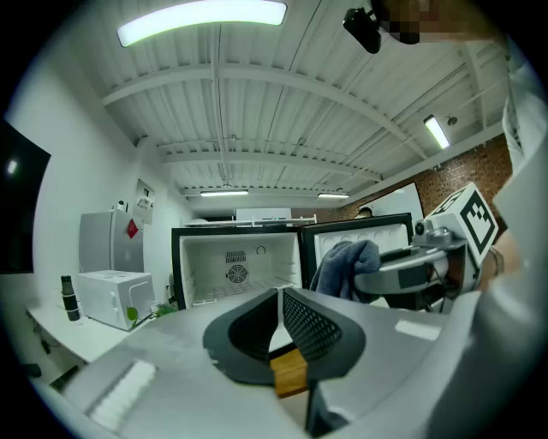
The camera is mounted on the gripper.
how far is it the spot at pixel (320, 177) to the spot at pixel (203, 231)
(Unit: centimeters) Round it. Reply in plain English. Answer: The distance of the spot at pixel (320, 177) from the spot at pixel (203, 231) is about 361 centimeters.
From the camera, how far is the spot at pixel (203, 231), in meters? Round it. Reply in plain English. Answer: In this image, the depth of the spot at pixel (203, 231) is roughly 0.32 meters.
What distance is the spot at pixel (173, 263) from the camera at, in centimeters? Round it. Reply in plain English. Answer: The z-distance from the camera to the spot at pixel (173, 263) is 27 centimeters.
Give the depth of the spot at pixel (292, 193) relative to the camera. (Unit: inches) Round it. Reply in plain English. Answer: In camera coordinates, the spot at pixel (292, 193) has a depth of 158 inches.
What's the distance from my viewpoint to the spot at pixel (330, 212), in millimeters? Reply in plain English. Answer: The depth of the spot at pixel (330, 212) is 4468 millimeters.
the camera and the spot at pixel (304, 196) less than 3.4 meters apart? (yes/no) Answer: No
